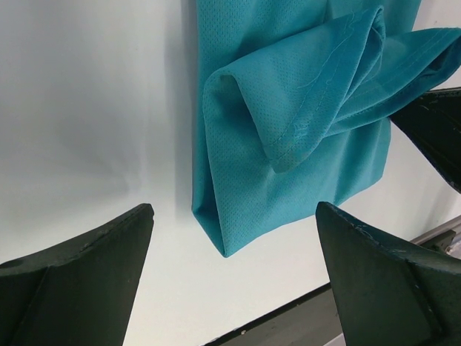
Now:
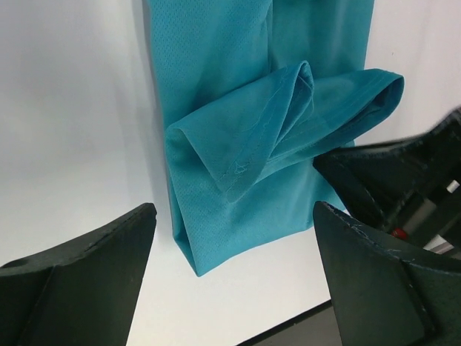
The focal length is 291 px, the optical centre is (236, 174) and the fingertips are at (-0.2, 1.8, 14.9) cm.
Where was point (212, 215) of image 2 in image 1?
[250, 187]
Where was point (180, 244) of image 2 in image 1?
[200, 219]
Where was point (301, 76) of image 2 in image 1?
[373, 25]
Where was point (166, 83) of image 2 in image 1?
[211, 15]
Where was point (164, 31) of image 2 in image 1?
out of view
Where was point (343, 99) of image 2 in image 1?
[397, 62]
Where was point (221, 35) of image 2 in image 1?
out of view
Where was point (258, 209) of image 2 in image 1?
[294, 183]
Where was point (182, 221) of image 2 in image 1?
[212, 192]
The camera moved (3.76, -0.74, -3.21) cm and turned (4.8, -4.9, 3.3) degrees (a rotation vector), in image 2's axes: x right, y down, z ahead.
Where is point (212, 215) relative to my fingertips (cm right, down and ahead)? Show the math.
Match in image 1: (250, 187)
Lens distortion: small
With the camera's turn undone = (250, 187) rotated by (-4.8, 4.9, -3.3) degrees = (277, 210)
Parallax in x = 277 − 212 = 65 px
Pixels from centre = 277 − 236 = 41 px
Depth = (focal length × move right − pixels from centre × move ahead) / parallax = (291 × 3.76 − 41 × (-3.21)) / 65 = (1094.16 − (-131.61)) / 65 = 1225.77 / 65 = 18.9 cm
Right of the camera = (x − centre x) × depth / focal length = (212 − 236) × 18.9 / 291 = -1.6 cm
Down from the camera = (y − centre y) × depth / focal length = (215 − 174) × 18.9 / 291 = 2.7 cm
Offset = (right, down, depth) − fingertips = (-1.6, 2.7, 18.9) − (-0.2, 1.8, 14.9) = (-1.4, 0.9, 4.0) cm
Between the fingers? no
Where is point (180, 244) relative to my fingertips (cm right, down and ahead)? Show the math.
Match in image 1: (200, 219)
Lens distortion: small
With the camera's turn undone = (200, 219) rotated by (-4.8, 4.9, -3.3) degrees = (228, 245)
Parallax in x = 228 − 180 = 48 px
Pixels from centre = 228 − 236 = -8 px
Depth = (focal length × move right − pixels from centre × move ahead) / parallax = (291 × 3.76 − (-8) × (-3.21)) / 48 = (1094.16 − 25.68) / 48 = 1068.48 / 48 = 22.3 cm
Right of the camera = (x − centre x) × depth / focal length = (180 − 236) × 22.3 / 291 = -4.3 cm
Down from the camera = (y − centre y) × depth / focal length = (244 − 174) × 22.3 / 291 = 5.4 cm
Offset = (right, down, depth) − fingertips = (-4.3, 5.4, 22.3) − (-0.2, 1.8, 14.9) = (-4.1, 3.6, 7.4) cm
Between the fingers? no
